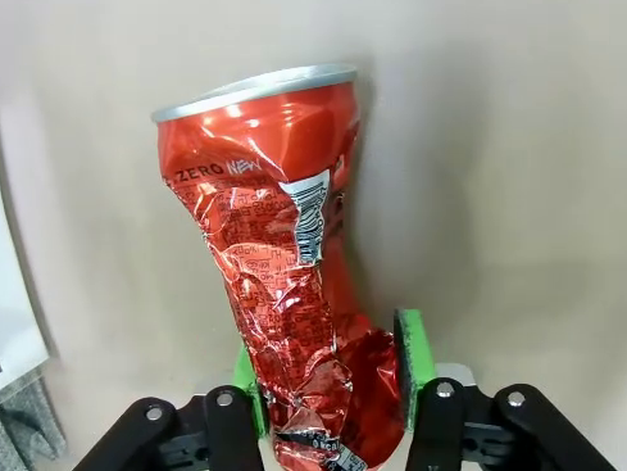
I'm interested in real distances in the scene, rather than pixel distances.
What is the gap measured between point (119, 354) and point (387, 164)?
0.455 feet

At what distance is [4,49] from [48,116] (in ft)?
0.12

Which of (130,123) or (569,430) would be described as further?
(130,123)

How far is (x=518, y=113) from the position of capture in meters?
0.13

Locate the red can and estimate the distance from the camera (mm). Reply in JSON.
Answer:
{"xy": [284, 288], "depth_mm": 108}

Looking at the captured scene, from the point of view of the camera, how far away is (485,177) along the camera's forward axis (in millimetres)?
138

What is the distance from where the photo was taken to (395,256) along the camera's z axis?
0.15 metres

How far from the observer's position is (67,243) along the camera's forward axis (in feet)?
0.56

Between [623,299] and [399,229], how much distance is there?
0.09 metres

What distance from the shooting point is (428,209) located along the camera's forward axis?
0.14m

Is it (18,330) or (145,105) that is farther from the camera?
(18,330)

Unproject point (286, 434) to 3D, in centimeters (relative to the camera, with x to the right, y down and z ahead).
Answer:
(-0.8, 5.4, 11.9)

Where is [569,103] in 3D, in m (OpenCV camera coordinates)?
(0.080, -0.041, 0.125)

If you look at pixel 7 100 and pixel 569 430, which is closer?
pixel 569 430

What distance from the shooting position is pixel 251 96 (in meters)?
0.09

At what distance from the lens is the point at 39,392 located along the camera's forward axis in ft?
0.67

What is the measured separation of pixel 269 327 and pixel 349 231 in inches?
2.04

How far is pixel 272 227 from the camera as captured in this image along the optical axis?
0.10 metres
